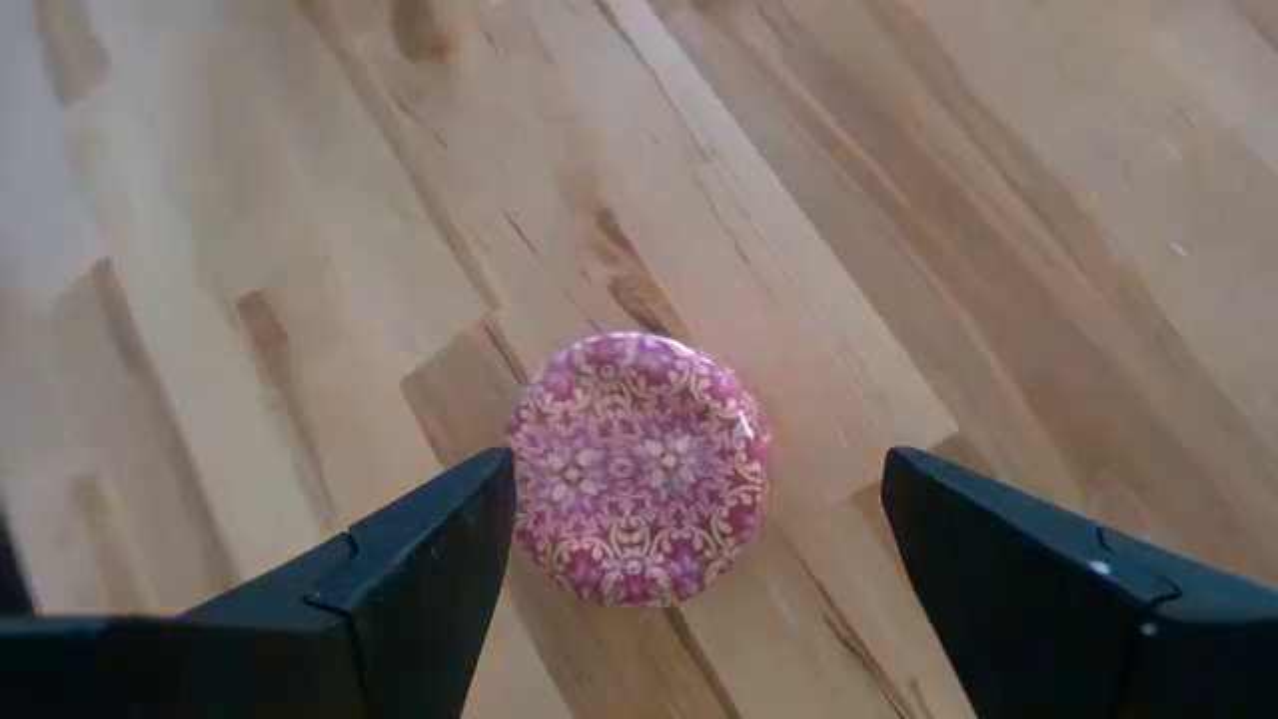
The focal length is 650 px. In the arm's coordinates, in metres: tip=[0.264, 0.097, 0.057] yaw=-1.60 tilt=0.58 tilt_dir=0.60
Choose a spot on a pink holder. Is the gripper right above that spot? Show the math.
Pink holder: at (638, 496)
Where the gripper would land: (751, 462)
Offset right in the picture ≈ -0.025 m
Offset up in the picture ≈ -0.008 m
Picture right, in the arm's axes = (cos(yaw), sin(yaw)) = (cos(-1.60), sin(-1.60)) = (-0.029, -1.000)
Picture up, in the arm's axes = (-sin(yaw), cos(yaw)) = (1.000, -0.029)
Move = offset right · picture right + offset up · picture up = -0.025 · (-0.029, -1.000) + (-0.008) · (1.000, -0.029) = (-0.007, 0.025) m
New position = tip + move = (0.264, 0.097) + (-0.007, 0.025) = (0.257, 0.122) m
Length of the move = √((-0.007)² + 0.025²) = 0.026 m
Lined up (within 0.02 m)? 0.026 ≥ 0.02, so no
